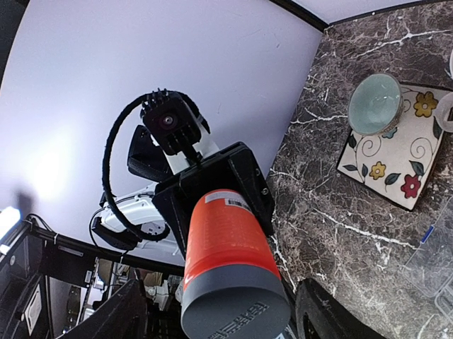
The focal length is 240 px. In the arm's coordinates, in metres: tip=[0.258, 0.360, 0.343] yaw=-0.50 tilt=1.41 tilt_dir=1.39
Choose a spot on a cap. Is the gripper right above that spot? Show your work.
Cap: at (237, 311)
Going straight down, the gripper lands at: (220, 292)
Error right in the picture: about -0.002 m
Error up in the picture: about -0.007 m
Picture right, in the arm's axes = (cos(yaw), sin(yaw)) = (cos(-0.50), sin(-0.50)) = (0.878, -0.479)
Picture up, in the arm's axes = (-sin(yaw), cos(yaw)) = (0.479, 0.878)
Move = error right * picture right + error up * picture up = -0.002 * (0.878, -0.479) + (-0.007) * (0.479, 0.878) = (-0.005, -0.005) m
New position = tip + move = (0.258, 0.360) + (-0.005, -0.005) = (0.253, 0.355) m
Length of the move = sqrt((-0.005)^2 + (-0.005)^2) = 0.007 m
Lined up (within 0.02 m)? 0.007 < 0.02, so yes
